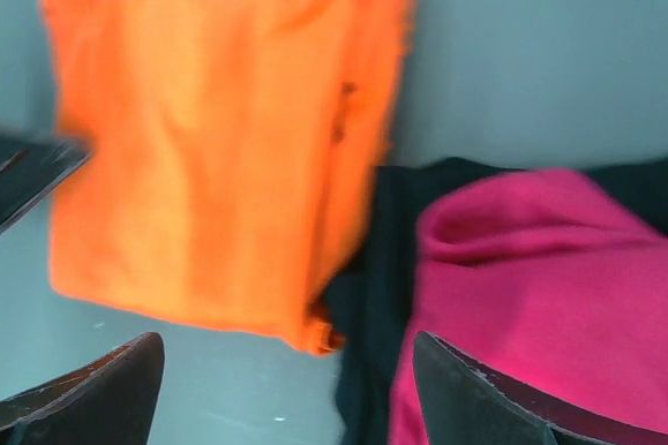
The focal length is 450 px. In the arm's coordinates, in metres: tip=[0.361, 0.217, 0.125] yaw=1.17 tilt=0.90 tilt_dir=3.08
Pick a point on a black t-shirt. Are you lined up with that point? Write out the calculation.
Black t-shirt: pixel (375, 346)
Where the gripper would land, going straight down: (353, 314)
Offset right in the image ≈ 0.012 m
Offset up in the image ≈ -0.015 m
Image right, in the arm's axes = (cos(yaw), sin(yaw)) = (cos(1.17), sin(1.17)) = (0.390, 0.921)
Image up, in the arm's axes = (-sin(yaw), cos(yaw)) = (-0.921, 0.390)
Move = offset right × image right + offset up × image up = 0.012 × (0.390, 0.921) + (-0.015) × (-0.921, 0.390) = (0.018, 0.005) m
Goal = tip + move = (0.361, 0.217) + (0.018, 0.005) = (0.379, 0.222) m
Length of the move = √(0.018² + 0.005²) = 0.019 m
Lined up (within 0.02 m)? 0.019 < 0.02, so yes
